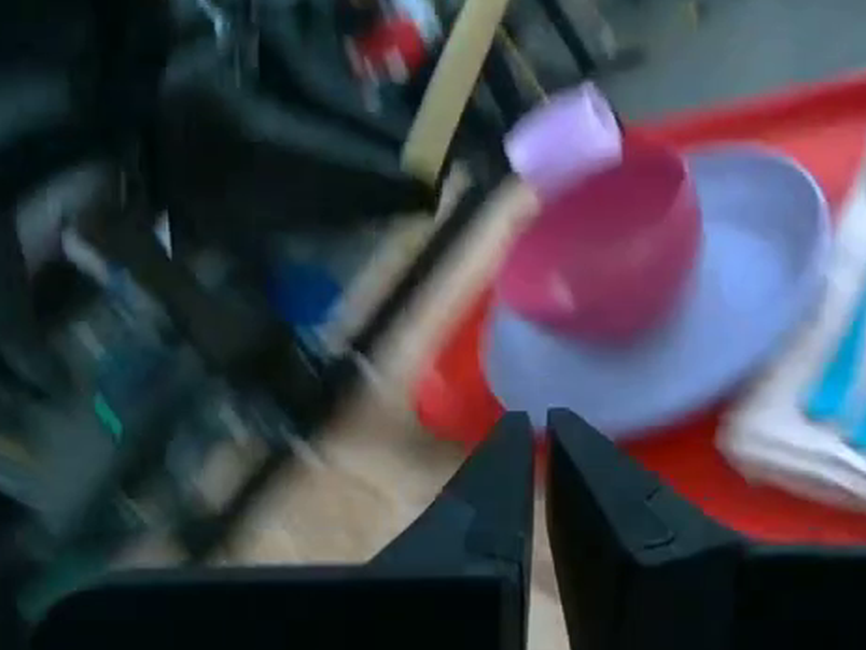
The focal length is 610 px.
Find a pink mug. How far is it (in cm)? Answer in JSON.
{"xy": [566, 139], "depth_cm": 50.5}
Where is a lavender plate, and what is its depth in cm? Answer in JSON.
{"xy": [637, 385], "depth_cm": 38.9}
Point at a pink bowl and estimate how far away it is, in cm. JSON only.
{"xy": [600, 264], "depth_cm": 45.3}
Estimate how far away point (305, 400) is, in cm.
64.3
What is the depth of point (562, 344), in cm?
45.9
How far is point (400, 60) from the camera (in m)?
2.435
